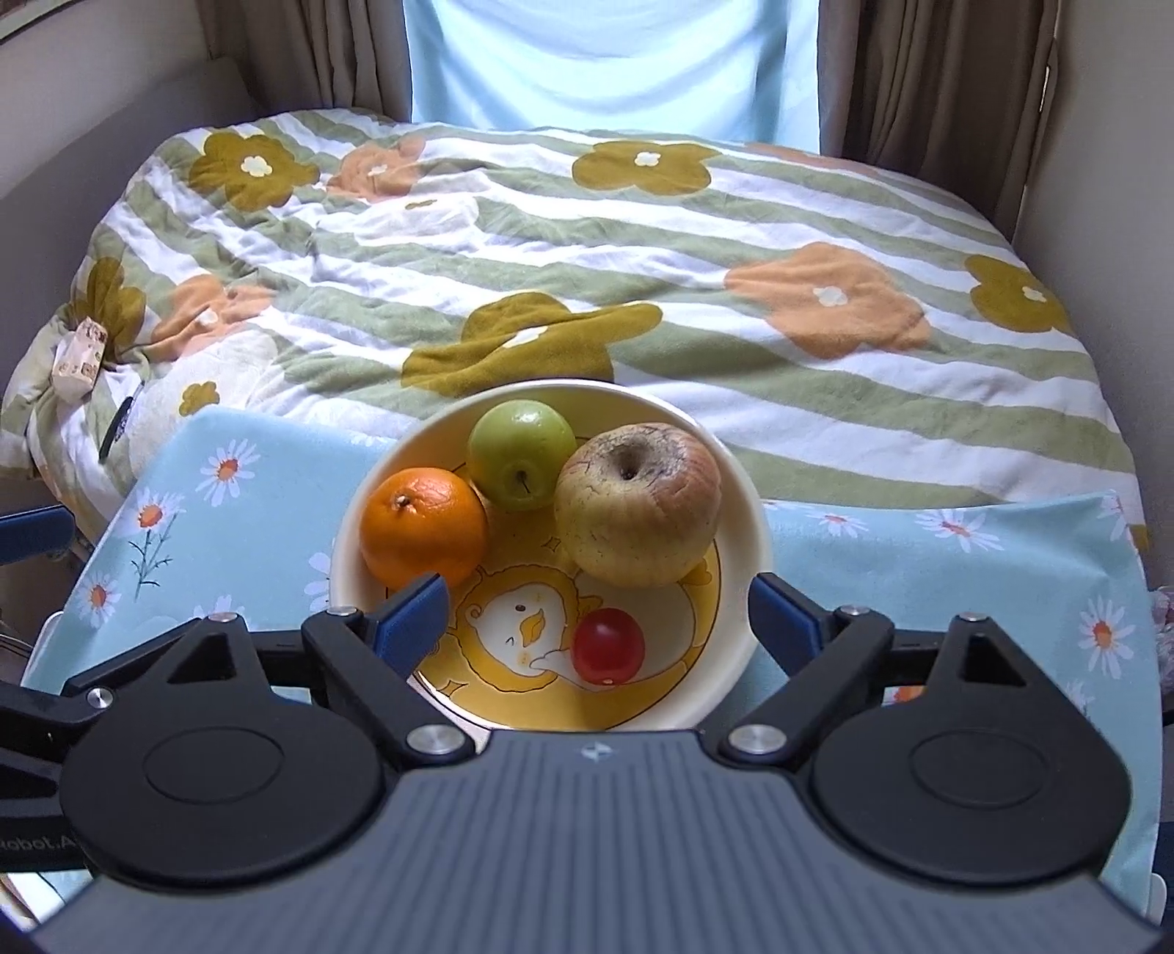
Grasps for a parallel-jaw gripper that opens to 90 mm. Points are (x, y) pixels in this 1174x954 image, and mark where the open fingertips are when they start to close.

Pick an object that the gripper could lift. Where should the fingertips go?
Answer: [[535, 645], [683, 658]]

